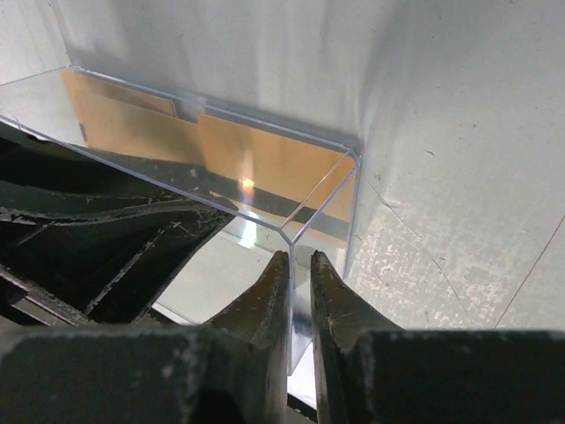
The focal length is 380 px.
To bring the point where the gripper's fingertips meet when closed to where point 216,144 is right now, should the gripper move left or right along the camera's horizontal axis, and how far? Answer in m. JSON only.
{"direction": "left", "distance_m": 0.042}

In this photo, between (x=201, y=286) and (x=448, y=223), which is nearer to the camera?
(x=448, y=223)

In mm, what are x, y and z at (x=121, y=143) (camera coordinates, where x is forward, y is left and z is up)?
(255, 106, 45)

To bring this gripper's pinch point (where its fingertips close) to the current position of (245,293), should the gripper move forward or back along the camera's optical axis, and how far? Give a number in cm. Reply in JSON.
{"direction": "back", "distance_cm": 4.9}

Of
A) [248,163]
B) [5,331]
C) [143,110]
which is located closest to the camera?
[5,331]

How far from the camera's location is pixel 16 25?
9.67 inches

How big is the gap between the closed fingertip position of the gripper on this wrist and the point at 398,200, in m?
0.052

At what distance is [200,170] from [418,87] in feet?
0.439

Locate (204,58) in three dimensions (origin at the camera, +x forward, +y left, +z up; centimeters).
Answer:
(18.0, 3.7, 7.2)

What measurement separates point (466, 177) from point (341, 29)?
0.241 feet

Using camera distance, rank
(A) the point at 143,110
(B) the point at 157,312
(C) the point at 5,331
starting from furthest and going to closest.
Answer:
(B) the point at 157,312
(A) the point at 143,110
(C) the point at 5,331

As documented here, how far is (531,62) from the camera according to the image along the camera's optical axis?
11.2 centimetres

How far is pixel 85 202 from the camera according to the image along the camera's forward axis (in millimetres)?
147

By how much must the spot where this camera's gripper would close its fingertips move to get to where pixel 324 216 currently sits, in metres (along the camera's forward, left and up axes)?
(0.044, -0.014, 0.015)

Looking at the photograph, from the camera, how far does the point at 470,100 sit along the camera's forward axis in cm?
12.7

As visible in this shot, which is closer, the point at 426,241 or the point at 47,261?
the point at 47,261

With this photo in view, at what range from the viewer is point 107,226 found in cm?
15.6

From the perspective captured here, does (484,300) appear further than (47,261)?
Yes

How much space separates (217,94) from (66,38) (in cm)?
11.1

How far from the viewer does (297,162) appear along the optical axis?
18.2cm

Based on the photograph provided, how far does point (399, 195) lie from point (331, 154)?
0.035m

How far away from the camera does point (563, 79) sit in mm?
110

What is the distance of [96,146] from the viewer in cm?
27.3

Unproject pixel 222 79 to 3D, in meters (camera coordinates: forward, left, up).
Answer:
(0.181, 0.028, 0.063)

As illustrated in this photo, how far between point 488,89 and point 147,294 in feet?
0.530

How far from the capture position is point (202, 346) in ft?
0.111

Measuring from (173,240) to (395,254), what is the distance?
10.6cm
